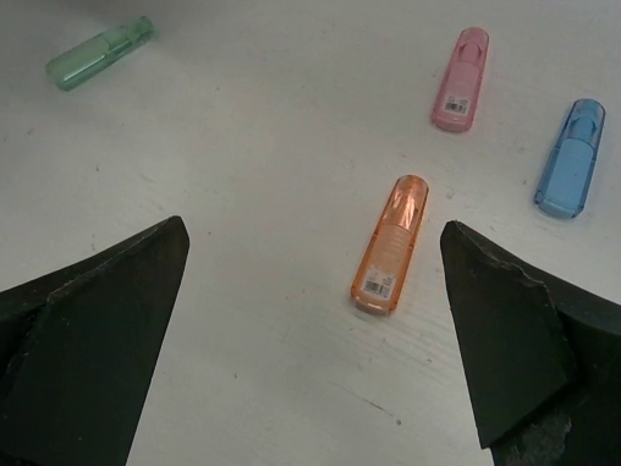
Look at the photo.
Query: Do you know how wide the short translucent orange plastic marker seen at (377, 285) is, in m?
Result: 0.024 meters
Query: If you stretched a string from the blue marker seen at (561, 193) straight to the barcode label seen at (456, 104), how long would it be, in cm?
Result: 8.4 centimeters
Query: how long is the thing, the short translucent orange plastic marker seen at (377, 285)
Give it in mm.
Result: 86 millimeters
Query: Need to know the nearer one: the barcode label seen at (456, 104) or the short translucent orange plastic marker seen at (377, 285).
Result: The short translucent orange plastic marker
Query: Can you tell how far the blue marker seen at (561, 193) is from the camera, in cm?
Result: 27.8 centimeters
